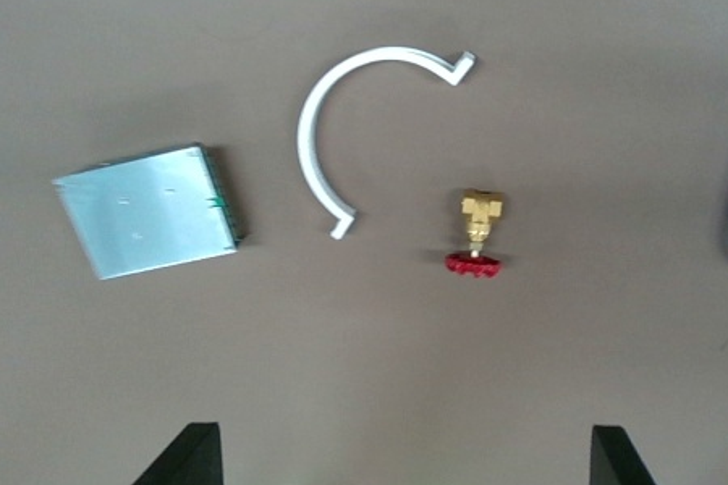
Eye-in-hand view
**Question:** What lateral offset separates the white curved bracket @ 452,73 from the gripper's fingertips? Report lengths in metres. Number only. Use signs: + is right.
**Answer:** 0.015

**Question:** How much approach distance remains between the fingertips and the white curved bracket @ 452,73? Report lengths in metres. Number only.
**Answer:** 0.365

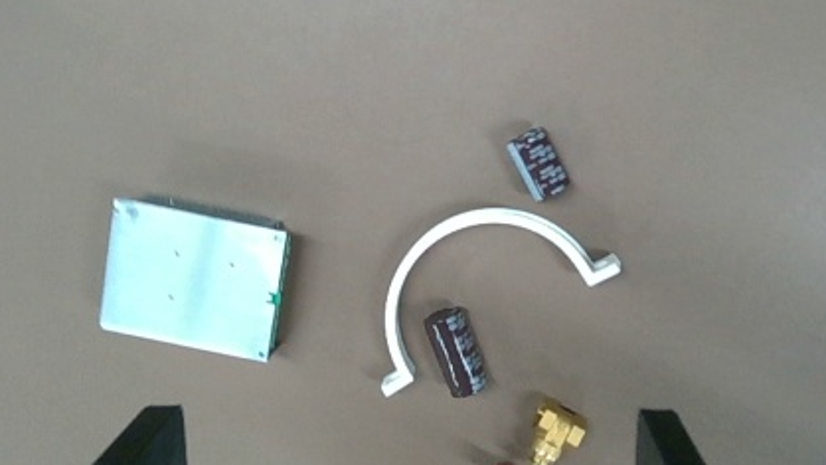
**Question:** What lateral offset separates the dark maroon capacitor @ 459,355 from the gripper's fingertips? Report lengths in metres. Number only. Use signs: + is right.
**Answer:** 0.010

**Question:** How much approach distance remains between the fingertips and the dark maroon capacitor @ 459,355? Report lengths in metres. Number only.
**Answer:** 0.387

